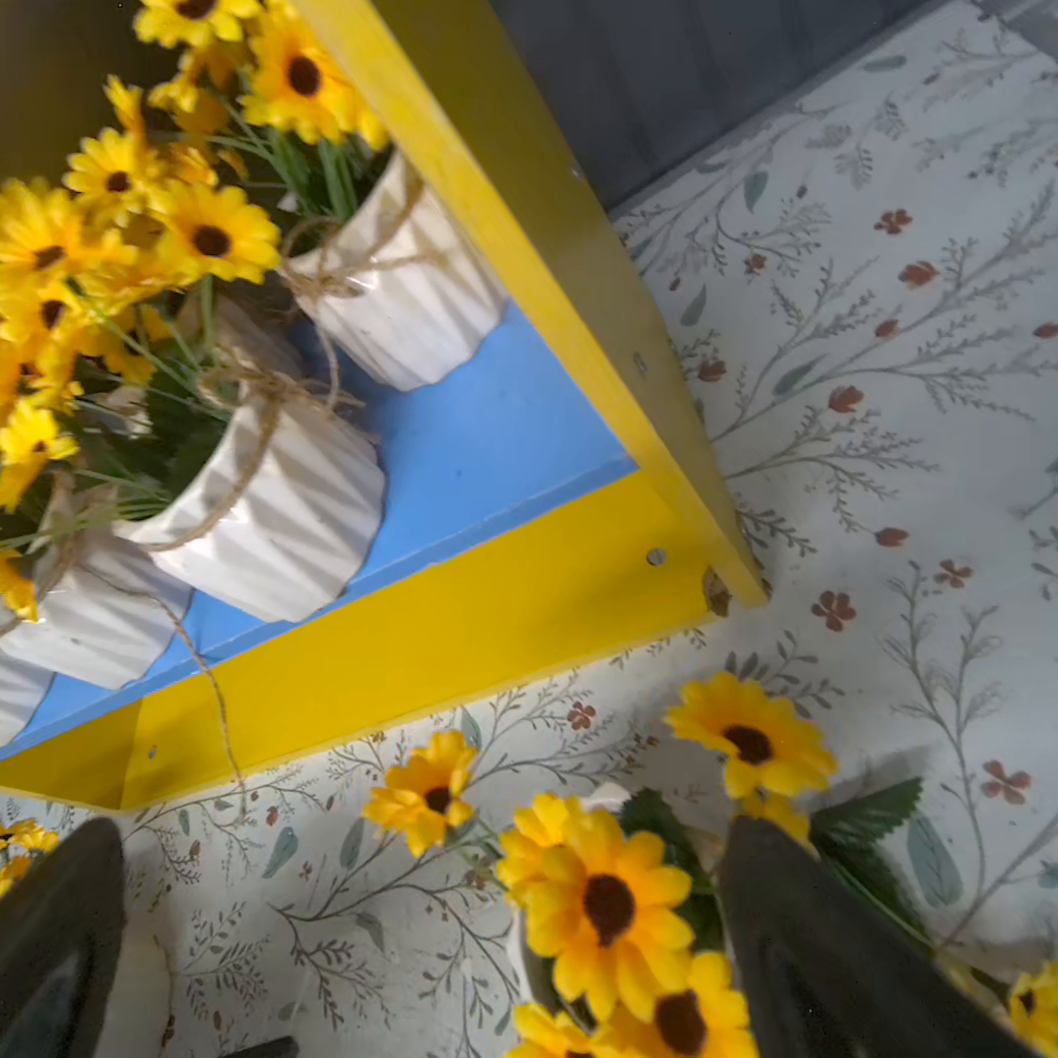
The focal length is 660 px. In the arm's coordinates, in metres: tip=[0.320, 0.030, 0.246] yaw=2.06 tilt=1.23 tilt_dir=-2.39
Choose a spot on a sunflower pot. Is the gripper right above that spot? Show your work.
Sunflower pot: at (414, 308)
Spot straight below the gripper: (665, 930)
Error right in the image ~ -0.051 m
Error up in the image ~ 0.210 m
Image right, in the arm's axes = (cos(yaw), sin(yaw)) = (cos(2.06), sin(2.06)) = (-0.470, 0.883)
Image up, in the arm's axes = (-sin(yaw), cos(yaw)) = (-0.883, -0.470)
Move = error right * image right + error up * image up = -0.051 * (-0.470, 0.883) + 0.210 * (-0.883, -0.470) = (-0.161, -0.144) m
Goal = tip + move = (0.320, 0.030) + (-0.161, -0.144) = (0.159, -0.114) m
Length of the move = sqrt((-0.161)**2 + (-0.144)**2) = 0.216 m
Lined up (within 0.02 m)? 0.216 >= 0.02, so no
